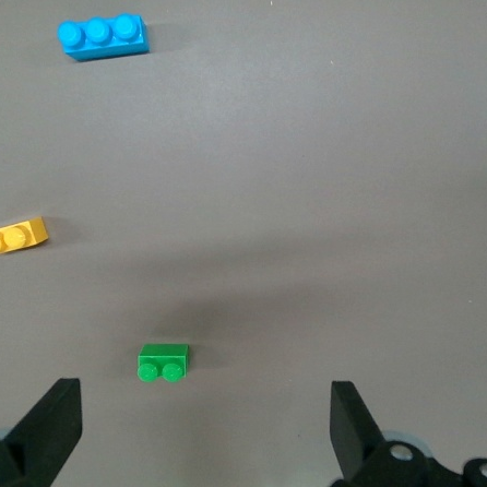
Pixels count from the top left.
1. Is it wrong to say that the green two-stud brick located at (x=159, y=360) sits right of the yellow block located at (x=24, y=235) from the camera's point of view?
no
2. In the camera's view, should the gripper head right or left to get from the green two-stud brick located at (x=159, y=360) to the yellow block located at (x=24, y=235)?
left
